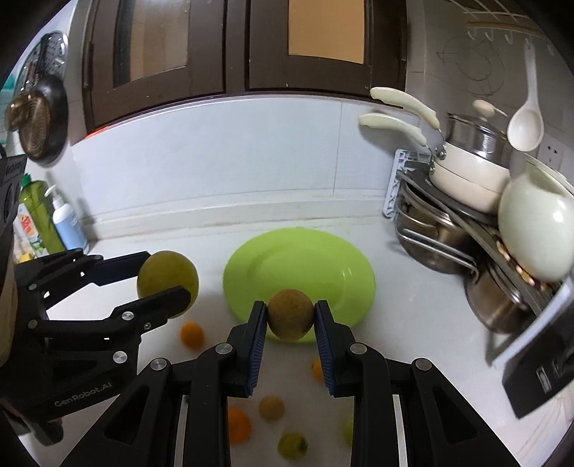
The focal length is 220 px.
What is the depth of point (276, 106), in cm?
33.2
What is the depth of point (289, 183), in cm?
43.1
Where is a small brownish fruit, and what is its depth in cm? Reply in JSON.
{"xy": [291, 314], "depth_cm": 10.9}
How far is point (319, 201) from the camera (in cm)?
44.8
